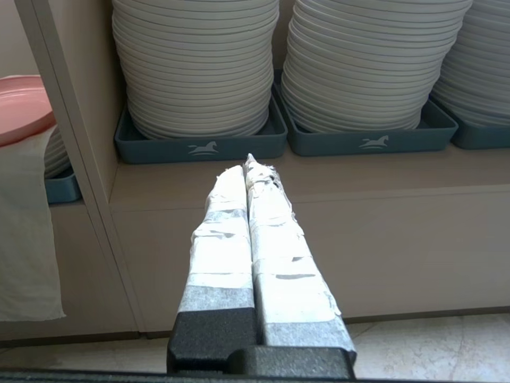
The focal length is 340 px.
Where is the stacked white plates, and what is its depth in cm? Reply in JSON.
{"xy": [194, 64], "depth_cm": 43.8}
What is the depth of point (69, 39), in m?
0.345
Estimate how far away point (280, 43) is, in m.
0.616
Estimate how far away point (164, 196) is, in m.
0.465
